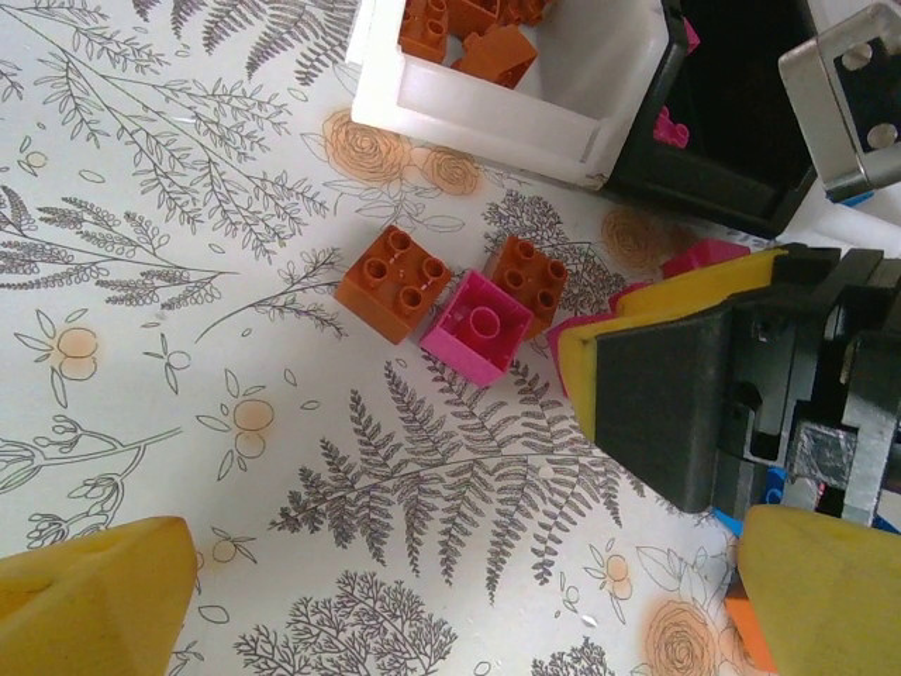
Operator: Which way should the end effector shift to line up with the brown lego at (396, 280), left or right?
Robot: left
Operator: Gripper aimed at the orange-brown lego at (532, 278), within 0.02 m? Write 1 for yes and 0 for no.
Robot: 0
Operator: What's the forward offset of the brown lego at (396, 280) from the fingertips along the tool axis?
Robot: 0.123 m
